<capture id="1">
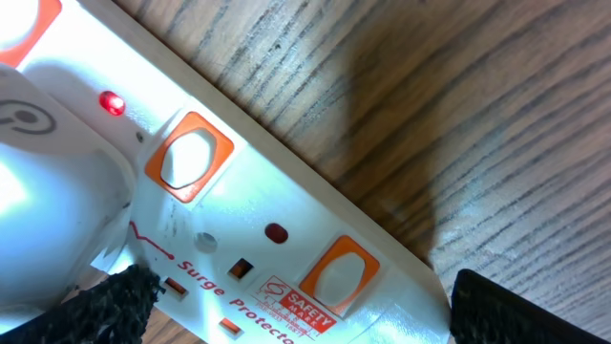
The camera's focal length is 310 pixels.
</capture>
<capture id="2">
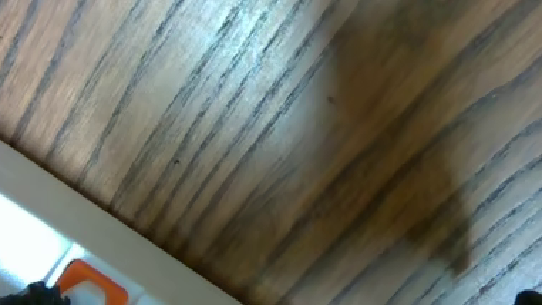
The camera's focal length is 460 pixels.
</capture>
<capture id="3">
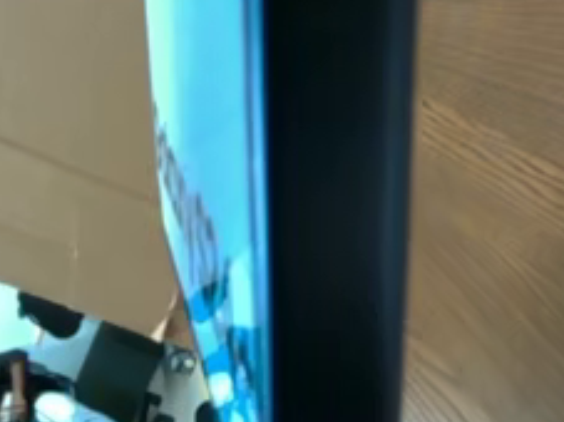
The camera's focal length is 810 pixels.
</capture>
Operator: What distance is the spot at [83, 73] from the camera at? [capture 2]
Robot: 4.4 inches.
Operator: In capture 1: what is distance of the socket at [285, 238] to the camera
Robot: 3.4 inches.
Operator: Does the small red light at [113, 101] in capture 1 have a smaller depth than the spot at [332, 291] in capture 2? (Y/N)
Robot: Y.
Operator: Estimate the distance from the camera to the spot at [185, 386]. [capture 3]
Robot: 148.3 inches.
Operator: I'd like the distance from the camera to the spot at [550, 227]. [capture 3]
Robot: 21.5 inches.
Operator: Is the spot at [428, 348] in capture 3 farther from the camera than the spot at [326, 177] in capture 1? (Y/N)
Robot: Y.
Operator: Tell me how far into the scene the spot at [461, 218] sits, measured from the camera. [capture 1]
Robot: 4.0 inches.
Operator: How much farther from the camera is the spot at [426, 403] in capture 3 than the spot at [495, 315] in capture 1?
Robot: 20.5 inches.
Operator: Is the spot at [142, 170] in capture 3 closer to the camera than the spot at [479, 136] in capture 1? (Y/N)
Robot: N.
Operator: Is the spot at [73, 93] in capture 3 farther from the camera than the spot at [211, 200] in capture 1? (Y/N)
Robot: Y.
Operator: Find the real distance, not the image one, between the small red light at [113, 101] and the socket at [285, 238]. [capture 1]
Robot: 2.3 inches.
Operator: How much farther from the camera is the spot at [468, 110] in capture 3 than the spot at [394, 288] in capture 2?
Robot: 23.1 inches.
